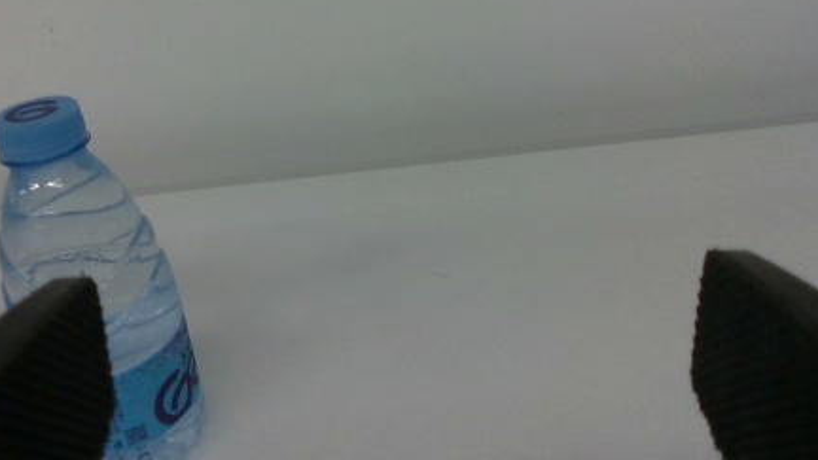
Tell me whether the blue cap sits left of the fingers.
Answer:
yes
With respect to the gripper, is the bottle located on the left or on the right?
Answer:
left
